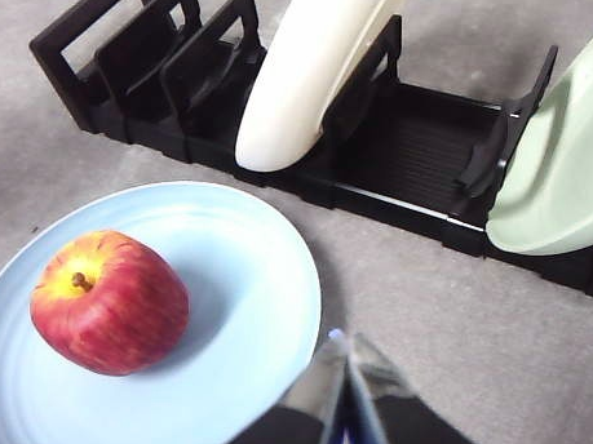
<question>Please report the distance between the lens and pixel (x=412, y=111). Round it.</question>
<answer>42 cm</answer>
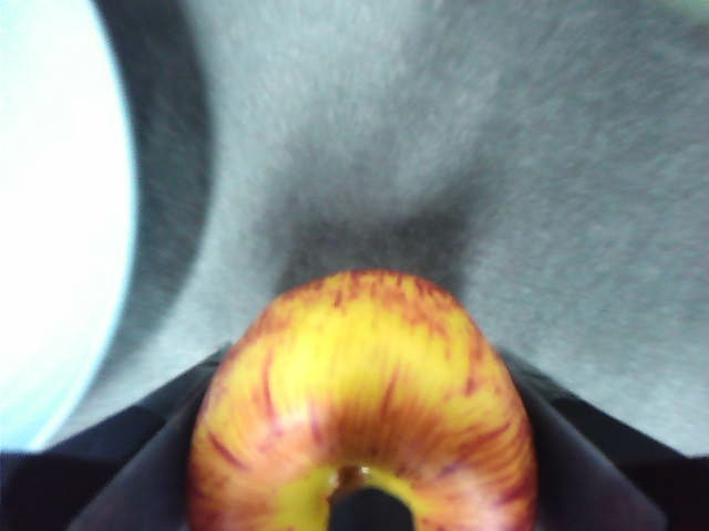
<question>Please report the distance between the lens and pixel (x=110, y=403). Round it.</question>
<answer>16 cm</answer>
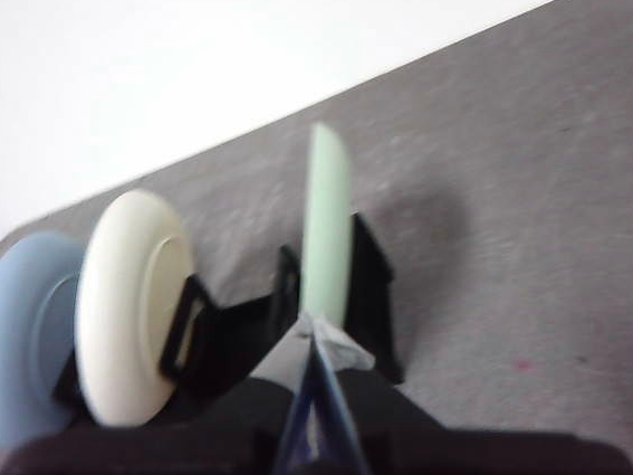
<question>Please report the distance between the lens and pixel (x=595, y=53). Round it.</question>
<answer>54 cm</answer>
